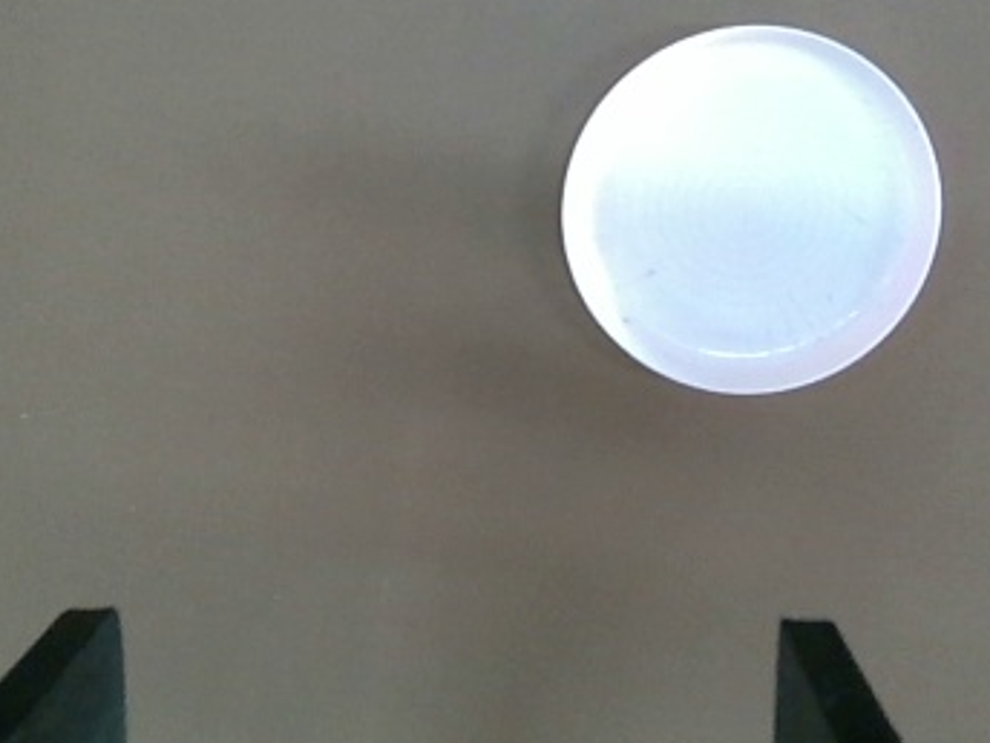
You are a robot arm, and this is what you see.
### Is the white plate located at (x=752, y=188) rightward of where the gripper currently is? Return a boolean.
true

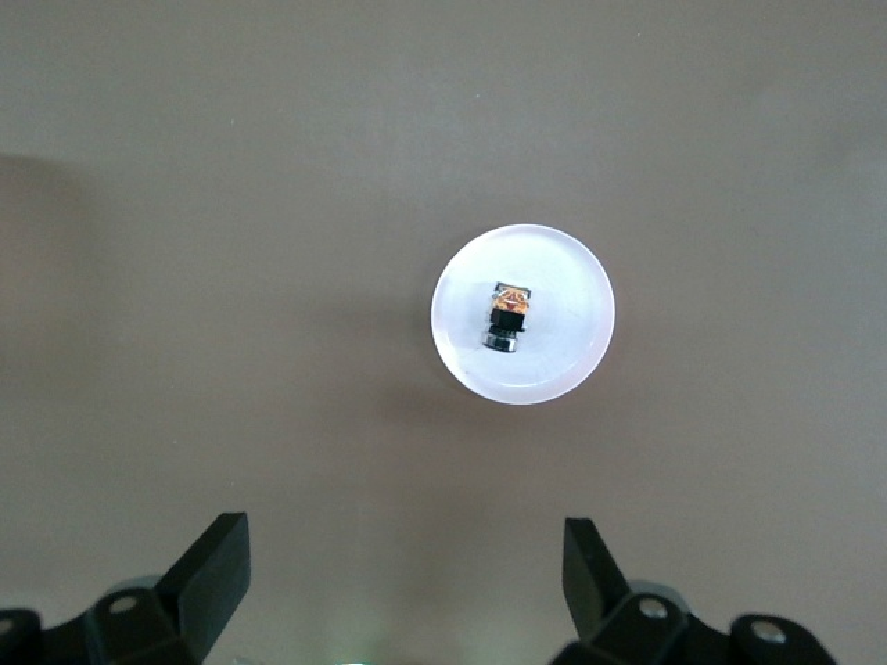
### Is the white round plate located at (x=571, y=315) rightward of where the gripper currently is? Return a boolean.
true

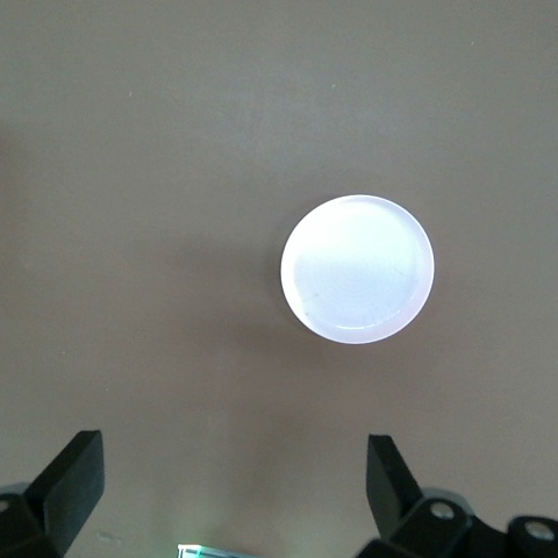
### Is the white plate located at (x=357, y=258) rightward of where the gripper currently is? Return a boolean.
true

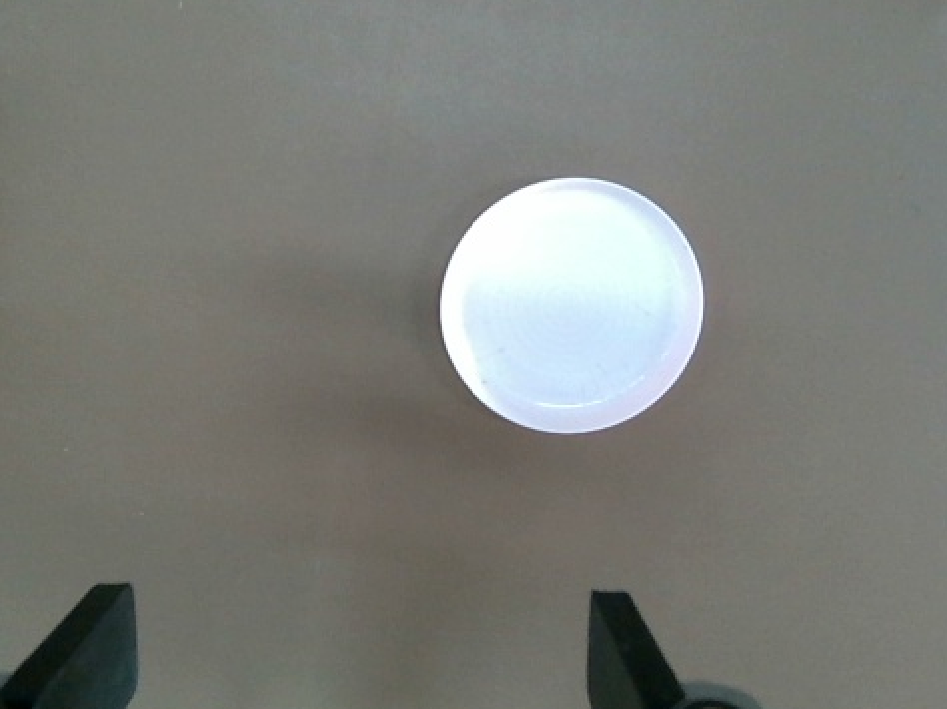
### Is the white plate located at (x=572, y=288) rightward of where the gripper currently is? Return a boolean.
true

